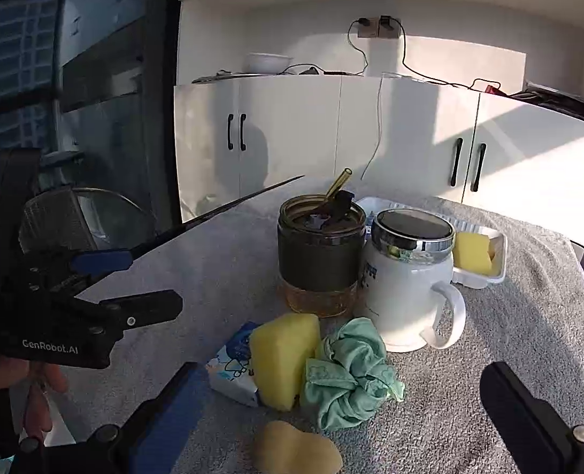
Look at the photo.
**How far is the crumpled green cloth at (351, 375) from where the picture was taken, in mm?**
~214 millimeters

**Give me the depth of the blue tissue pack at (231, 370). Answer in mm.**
~243 millimeters

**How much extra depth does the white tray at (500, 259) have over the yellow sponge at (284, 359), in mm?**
~172 millimeters

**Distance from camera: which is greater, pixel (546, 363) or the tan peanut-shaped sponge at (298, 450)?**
Pixel (546, 363)

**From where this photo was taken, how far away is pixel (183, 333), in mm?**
~322 millimeters

